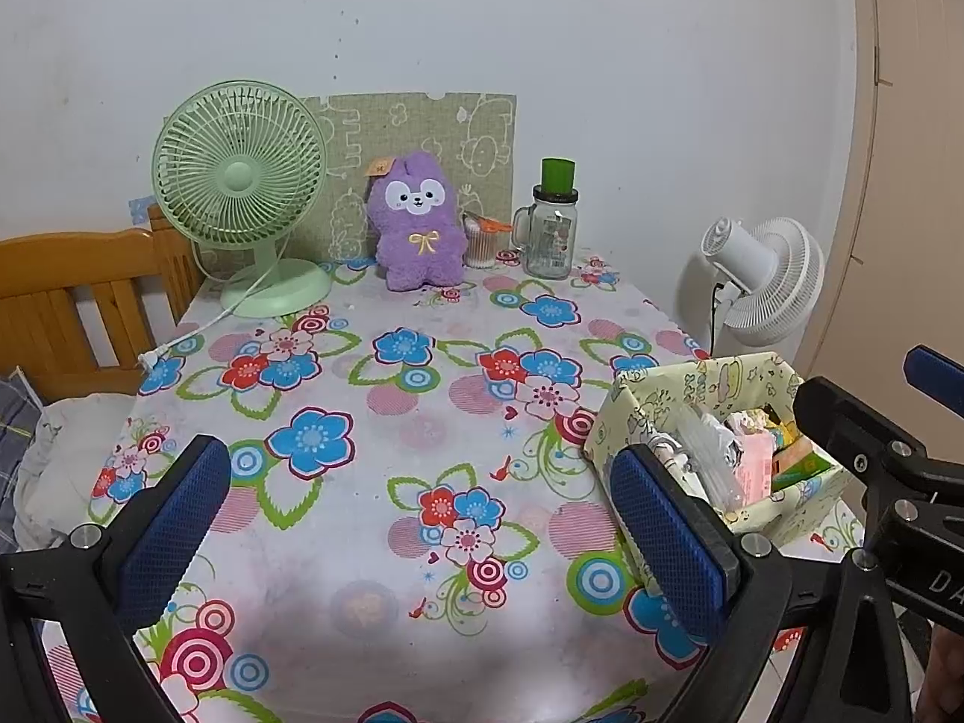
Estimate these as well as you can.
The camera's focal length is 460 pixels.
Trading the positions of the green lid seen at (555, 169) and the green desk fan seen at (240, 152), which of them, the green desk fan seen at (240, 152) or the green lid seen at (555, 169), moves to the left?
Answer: The green lid
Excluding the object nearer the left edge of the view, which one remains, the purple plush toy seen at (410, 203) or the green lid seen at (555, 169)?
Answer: The green lid
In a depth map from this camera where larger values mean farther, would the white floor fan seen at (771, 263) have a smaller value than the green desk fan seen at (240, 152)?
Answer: No
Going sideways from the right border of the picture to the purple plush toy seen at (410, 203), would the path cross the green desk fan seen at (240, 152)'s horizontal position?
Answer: No
